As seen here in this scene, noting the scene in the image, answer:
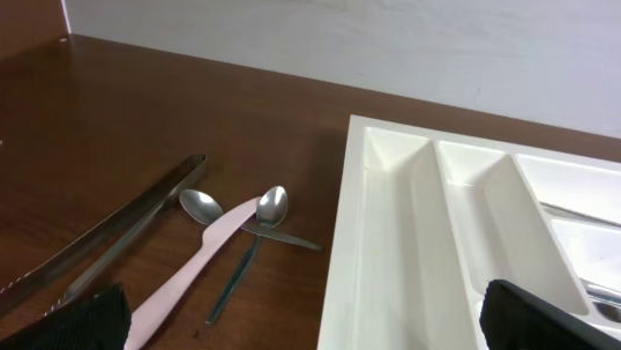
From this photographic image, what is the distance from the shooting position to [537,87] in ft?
1.813

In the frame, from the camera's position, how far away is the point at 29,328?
0.069m

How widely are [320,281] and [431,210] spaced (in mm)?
123

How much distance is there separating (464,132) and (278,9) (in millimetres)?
328

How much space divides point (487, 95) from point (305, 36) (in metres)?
0.296

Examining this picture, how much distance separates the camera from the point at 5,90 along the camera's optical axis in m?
0.469

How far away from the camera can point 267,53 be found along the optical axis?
60.3cm

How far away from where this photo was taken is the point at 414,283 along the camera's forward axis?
305mm

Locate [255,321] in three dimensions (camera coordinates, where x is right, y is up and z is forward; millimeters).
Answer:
(-38, -102, 262)

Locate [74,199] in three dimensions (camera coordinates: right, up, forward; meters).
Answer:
(-0.212, -0.022, 0.333)

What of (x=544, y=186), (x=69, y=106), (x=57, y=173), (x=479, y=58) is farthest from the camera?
(x=479, y=58)

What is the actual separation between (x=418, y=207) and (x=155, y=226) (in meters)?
0.246

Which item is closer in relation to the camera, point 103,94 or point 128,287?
point 128,287

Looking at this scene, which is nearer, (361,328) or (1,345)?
(1,345)

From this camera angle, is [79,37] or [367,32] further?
[79,37]

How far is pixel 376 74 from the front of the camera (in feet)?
1.930

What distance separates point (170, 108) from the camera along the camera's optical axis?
1.587ft

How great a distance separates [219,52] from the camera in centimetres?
61.7

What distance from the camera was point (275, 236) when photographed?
325mm

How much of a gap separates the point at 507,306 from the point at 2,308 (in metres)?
0.301

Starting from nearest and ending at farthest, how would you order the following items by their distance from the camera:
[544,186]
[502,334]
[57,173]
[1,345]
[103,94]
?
[1,345]
[502,334]
[57,173]
[544,186]
[103,94]

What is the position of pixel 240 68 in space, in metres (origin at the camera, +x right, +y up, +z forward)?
(-0.114, 0.174, 0.611)

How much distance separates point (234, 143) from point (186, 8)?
29.4cm
